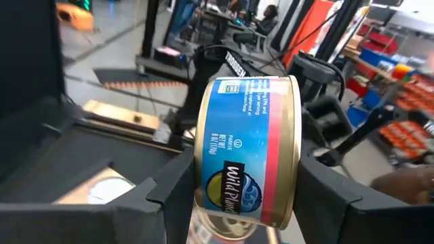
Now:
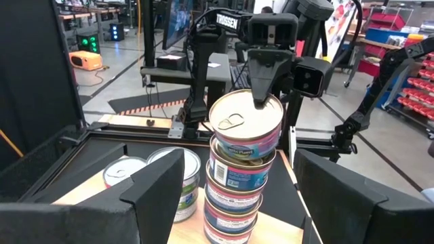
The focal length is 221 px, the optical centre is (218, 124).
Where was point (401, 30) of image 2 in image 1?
[392, 57]
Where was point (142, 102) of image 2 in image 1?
[130, 77]
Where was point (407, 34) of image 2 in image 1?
[396, 63]
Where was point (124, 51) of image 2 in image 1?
[119, 14]
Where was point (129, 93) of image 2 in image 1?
[117, 63]
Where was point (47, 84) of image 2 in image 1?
[29, 44]
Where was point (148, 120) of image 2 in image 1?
[135, 116]
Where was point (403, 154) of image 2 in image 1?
[366, 174]
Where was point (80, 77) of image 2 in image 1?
[66, 35]
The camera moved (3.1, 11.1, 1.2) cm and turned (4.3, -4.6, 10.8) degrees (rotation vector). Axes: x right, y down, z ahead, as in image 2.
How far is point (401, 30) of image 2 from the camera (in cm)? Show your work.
In image 1: (392, 57)
Lens distortion: small
Corrected for the turn = (392, 57) rotated by (-4.3, 4.6, -10.8) degrees = (402, 37)
Parallax in y = 37 − 30 = 7 px, too small to triangulate
Estimated depth ≈ 453.7 cm
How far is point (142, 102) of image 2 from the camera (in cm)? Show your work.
In image 1: (130, 77)
Lens distortion: small
Corrected for the turn = (130, 77) rotated by (-4.3, 4.6, -10.8) degrees = (145, 110)
Parallax in y = 110 − 102 = 8 px, too small to triangulate
Estimated depth ≈ 325.3 cm
